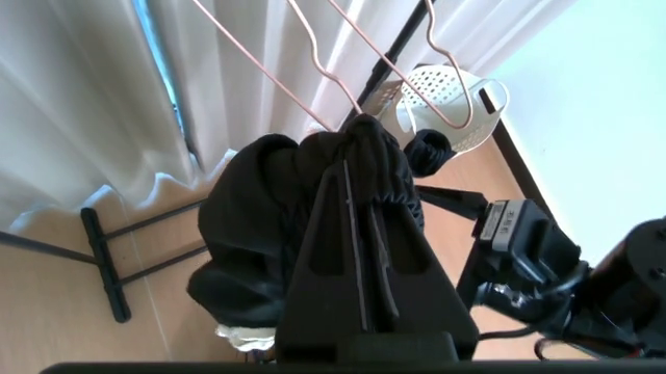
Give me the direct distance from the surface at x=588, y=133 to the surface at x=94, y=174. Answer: Around 179.7 centimeters, point to point.
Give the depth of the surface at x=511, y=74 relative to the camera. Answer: The depth is 154.7 centimeters.
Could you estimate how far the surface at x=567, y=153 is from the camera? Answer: Around 143.6 centimeters.
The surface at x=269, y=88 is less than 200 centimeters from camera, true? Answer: Yes
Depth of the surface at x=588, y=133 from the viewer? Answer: Roughly 133.7 centimeters from the viewpoint.
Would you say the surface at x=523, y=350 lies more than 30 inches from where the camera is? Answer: Yes
